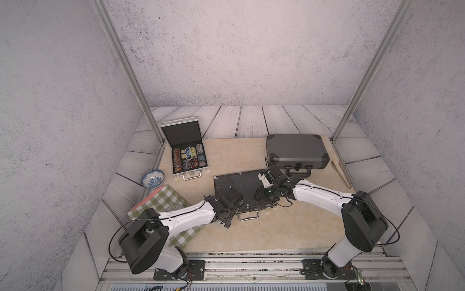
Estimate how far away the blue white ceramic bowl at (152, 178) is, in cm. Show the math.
Opposite edges: (152, 169), (152, 188)
Real size ≈ 10.2 cm
Size in pixels = 188 − 169 = 19 px
Focal length ≈ 180 px
Distance from the camera = focal length × real size ÷ size in pixels = 180 × 10.2 ÷ 19 = 96.6 cm
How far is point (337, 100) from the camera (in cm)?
105.2
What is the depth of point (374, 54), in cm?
85.6
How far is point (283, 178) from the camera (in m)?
0.709
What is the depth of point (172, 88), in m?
0.996
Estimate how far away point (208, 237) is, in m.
0.835
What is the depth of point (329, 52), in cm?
86.0
